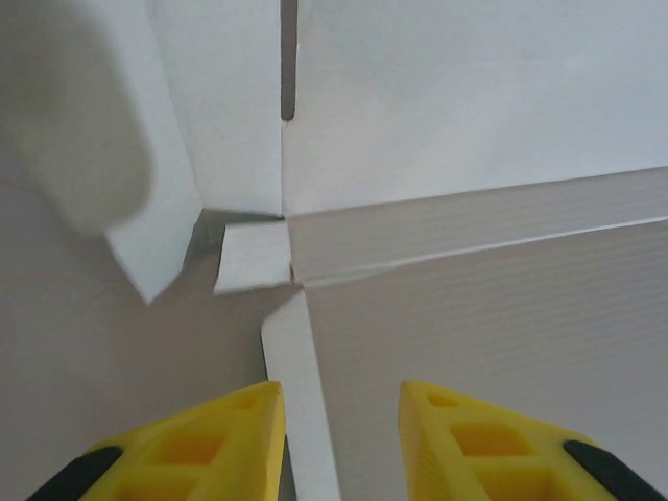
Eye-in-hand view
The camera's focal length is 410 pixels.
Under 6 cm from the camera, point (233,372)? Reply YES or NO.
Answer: NO
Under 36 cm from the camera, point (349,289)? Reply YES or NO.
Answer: YES
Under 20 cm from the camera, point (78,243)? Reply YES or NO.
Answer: YES
